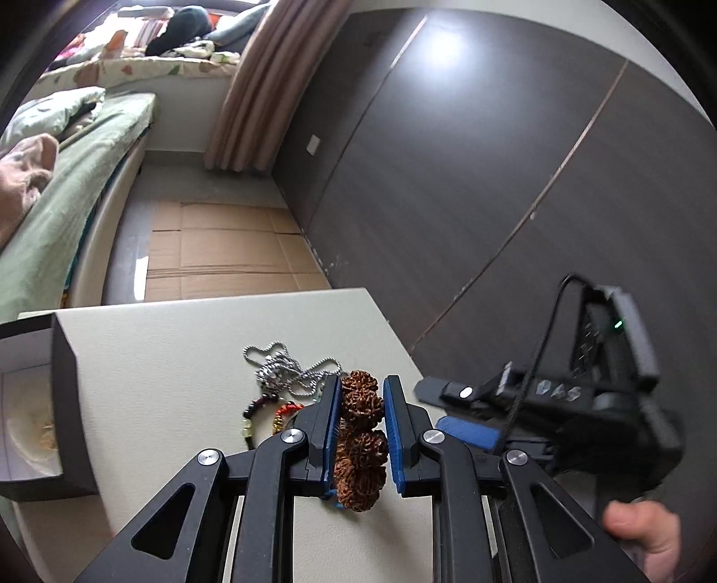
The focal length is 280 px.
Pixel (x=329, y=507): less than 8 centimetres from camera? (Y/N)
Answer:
N
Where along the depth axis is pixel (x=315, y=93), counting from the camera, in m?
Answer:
It's 1.102 metres away.
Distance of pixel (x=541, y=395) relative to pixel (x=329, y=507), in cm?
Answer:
That's roughly 16.8 centimetres.
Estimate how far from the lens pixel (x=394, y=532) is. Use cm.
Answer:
17.2 centimetres from the camera.
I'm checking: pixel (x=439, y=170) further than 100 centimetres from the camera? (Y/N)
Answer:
N
